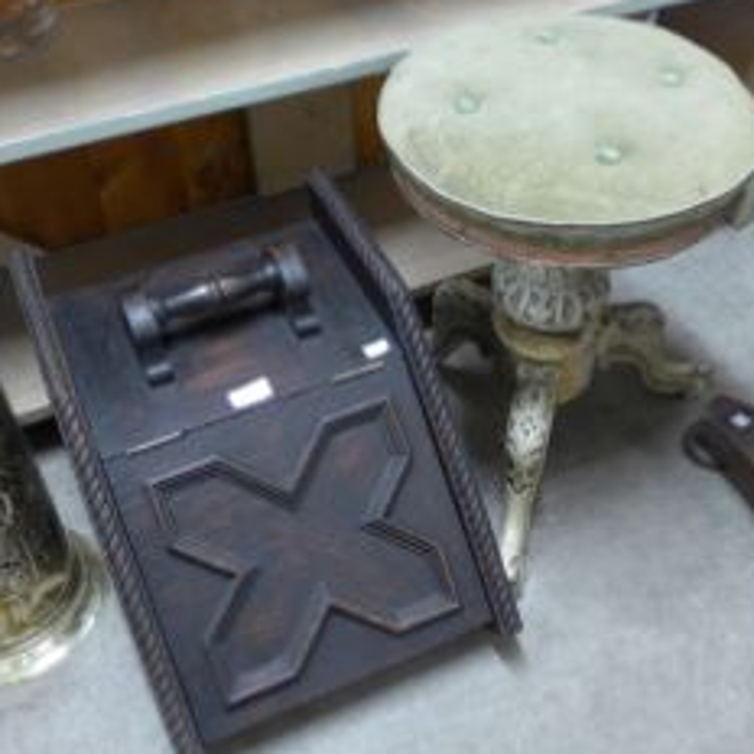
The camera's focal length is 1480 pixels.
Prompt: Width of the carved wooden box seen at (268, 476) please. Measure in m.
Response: approximately 0.33 metres

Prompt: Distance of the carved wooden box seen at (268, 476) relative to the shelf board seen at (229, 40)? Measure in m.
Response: approximately 0.44 metres

